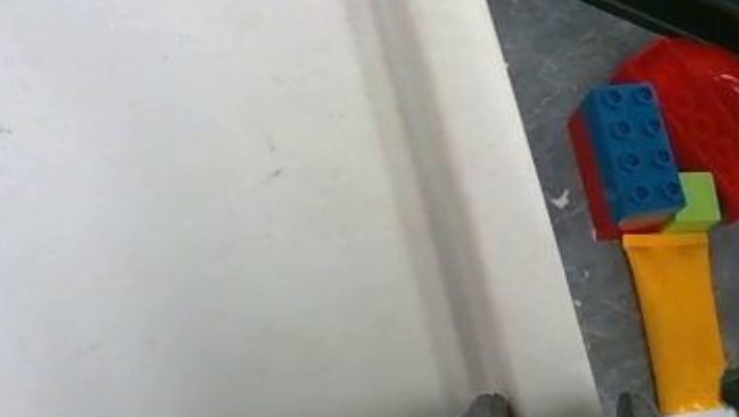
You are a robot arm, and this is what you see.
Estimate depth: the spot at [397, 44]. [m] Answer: approx. 0.177 meters
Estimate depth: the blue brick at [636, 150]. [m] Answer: approx. 0.402 meters
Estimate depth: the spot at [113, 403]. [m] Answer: approx. 0.158 meters
